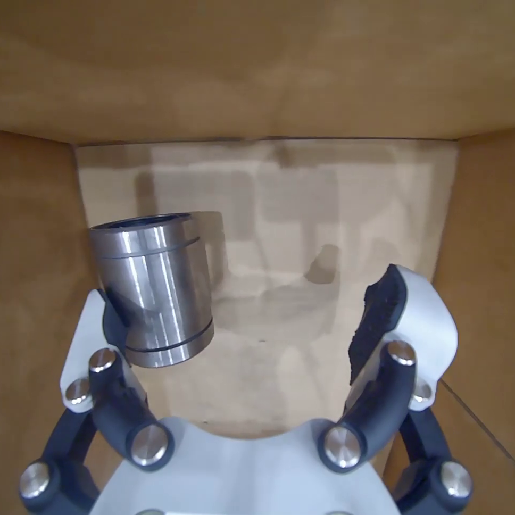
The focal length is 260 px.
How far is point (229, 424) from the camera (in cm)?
20.2
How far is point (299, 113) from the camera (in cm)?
9.5
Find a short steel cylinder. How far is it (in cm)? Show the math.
Position in the image: (151, 290)
Opposite edges: (115, 300), (209, 277)
Size in pixels = √((209 − 115)² + (300 − 277)²) = 97 px
True size ≈ 4.1 cm
Depth = focal length × true size / size in pixels = 260 × 4.1 / 97 = 11.0 cm
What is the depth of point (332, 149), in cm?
13.4
